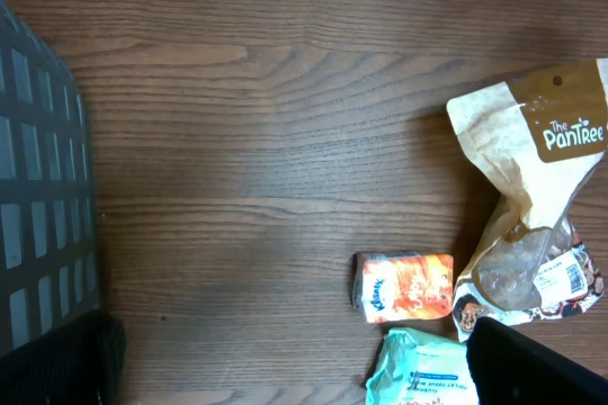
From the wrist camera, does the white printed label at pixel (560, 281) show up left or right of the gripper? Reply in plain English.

Right.

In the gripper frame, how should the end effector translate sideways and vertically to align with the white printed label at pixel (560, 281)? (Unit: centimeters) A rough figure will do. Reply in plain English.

Aligning the claw with the white printed label at pixel (560, 281) in the tool frame takes 22 cm right and 12 cm down.

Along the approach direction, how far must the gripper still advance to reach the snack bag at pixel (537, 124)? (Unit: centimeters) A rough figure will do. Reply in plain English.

Around 18 cm forward.

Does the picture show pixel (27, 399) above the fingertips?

No.

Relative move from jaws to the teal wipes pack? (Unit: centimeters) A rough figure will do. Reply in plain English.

You'd move 10 cm right, 18 cm down and 13 cm forward.

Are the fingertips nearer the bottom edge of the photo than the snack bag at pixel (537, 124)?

Yes.

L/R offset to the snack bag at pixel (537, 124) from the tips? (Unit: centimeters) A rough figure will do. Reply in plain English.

Close to 17 cm right.

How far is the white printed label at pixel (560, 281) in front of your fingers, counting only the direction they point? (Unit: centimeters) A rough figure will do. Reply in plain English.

17 cm or so.

